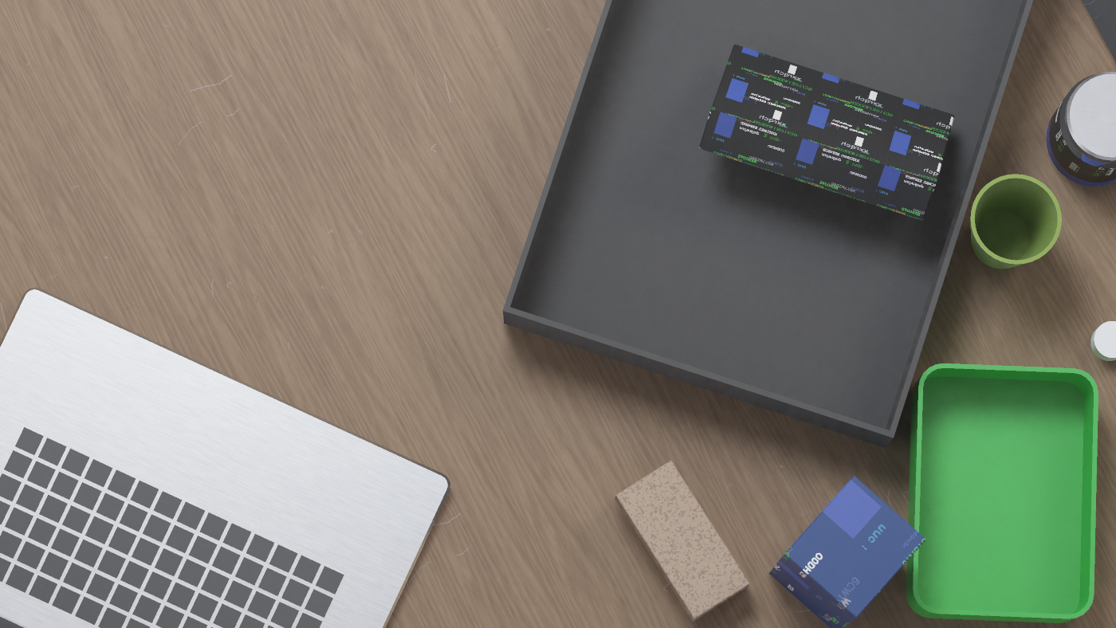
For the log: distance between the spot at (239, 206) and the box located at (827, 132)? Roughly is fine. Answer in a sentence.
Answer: The direct distance between the spot at (239, 206) and the box located at (827, 132) works out to 0.4 m.
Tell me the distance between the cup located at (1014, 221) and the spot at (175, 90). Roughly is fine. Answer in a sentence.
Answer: A string stretched from the cup located at (1014, 221) to the spot at (175, 90) would measure 0.6 m.
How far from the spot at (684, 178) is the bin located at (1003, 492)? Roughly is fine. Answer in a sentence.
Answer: As the crow flies, the bin located at (1003, 492) to the spot at (684, 178) is 0.3 m.
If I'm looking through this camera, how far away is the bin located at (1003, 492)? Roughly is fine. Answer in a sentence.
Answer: From the lens, the bin located at (1003, 492) is about 3.1 m away.
